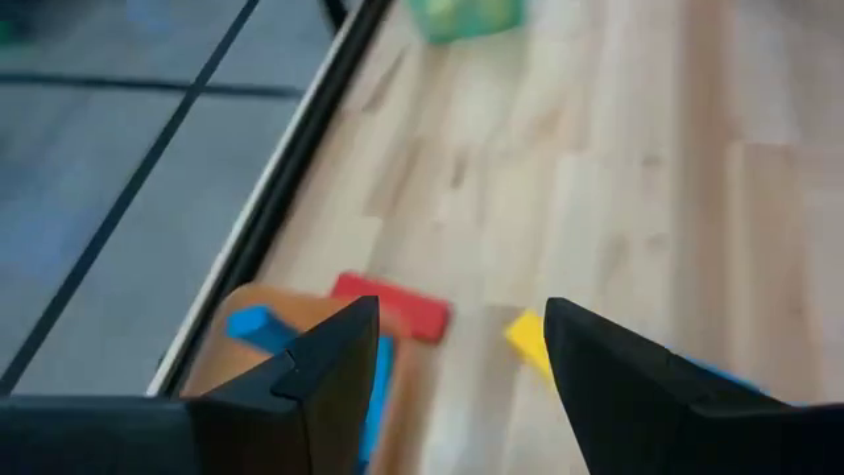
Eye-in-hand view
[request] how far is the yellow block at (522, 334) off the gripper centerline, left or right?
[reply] 5.4 cm to the right
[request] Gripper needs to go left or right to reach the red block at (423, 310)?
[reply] Left
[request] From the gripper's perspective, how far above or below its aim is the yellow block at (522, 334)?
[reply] 10.0 cm down
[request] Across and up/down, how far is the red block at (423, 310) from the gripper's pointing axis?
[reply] 1.2 cm to the left; 9.5 cm down
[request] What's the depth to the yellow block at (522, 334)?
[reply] About 28.5 cm
